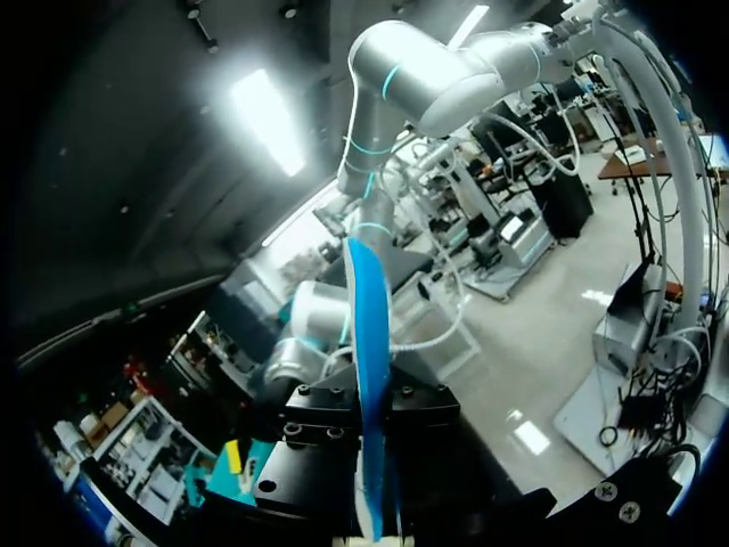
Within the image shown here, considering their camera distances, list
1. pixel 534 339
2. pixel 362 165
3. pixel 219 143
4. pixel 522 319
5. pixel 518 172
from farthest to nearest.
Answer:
pixel 219 143 → pixel 518 172 → pixel 522 319 → pixel 534 339 → pixel 362 165

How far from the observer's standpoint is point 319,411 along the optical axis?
71 mm

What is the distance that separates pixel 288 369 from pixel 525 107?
15.791 ft

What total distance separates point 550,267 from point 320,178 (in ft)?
15.27

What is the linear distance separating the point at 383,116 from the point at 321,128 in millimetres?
3997

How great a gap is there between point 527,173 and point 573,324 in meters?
1.25

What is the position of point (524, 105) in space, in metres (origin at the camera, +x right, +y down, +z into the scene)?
(2.663, -3.022, 2.694)

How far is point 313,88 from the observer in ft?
7.82

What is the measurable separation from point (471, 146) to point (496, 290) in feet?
13.76

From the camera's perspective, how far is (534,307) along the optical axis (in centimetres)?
131.9

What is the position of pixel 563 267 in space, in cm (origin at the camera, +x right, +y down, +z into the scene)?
(138.9, -9.0, 133.2)

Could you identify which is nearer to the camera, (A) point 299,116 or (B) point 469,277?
(B) point 469,277

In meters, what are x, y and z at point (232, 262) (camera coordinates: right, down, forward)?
(-3.369, -0.417, 5.200)

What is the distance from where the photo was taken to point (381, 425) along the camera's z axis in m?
0.08

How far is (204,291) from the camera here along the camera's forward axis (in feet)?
15.28

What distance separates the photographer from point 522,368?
1049 mm

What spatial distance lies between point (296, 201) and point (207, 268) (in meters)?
2.55

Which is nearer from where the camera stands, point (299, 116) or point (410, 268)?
point (410, 268)

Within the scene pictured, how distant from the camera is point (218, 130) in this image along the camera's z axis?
6.918ft

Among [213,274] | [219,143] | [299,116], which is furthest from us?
[213,274]

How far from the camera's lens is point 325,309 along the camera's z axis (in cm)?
37.9

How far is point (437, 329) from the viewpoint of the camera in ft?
6.33

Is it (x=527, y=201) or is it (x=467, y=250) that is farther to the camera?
(x=467, y=250)
